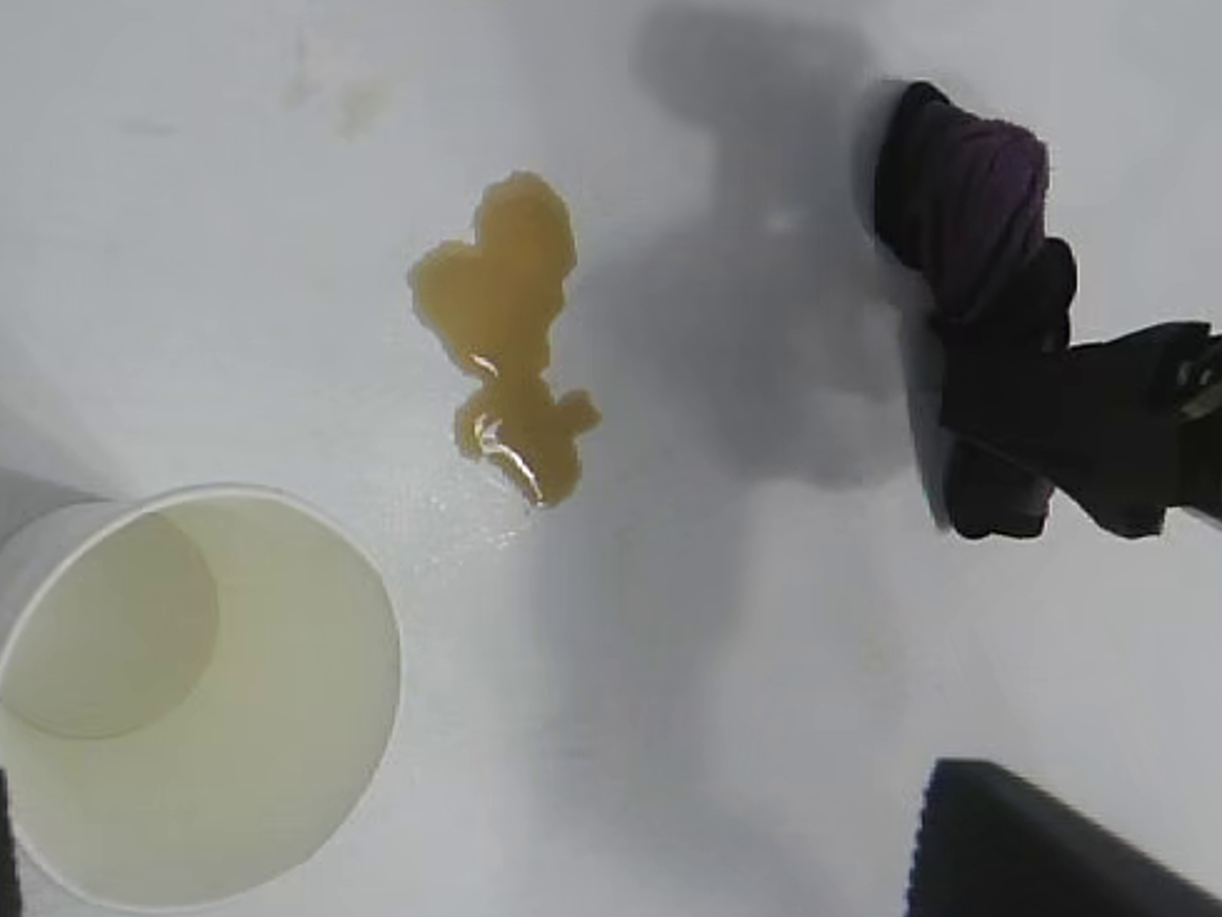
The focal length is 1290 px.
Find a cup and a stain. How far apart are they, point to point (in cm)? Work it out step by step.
Cup: pixel (188, 648), depth ≈ 27.0 cm
Stain: pixel (488, 296), depth ≈ 29.6 cm
Gap across the image ≈ 10.1 cm
Depth gap = 29.6 − 27.0 = 2.6 cm
Distance = √(gap across the image² + depth gap²) = √(10.1² + 2.6²) = 10.4 cm
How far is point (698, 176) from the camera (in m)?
0.321
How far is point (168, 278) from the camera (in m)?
0.259
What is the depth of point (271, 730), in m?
0.241
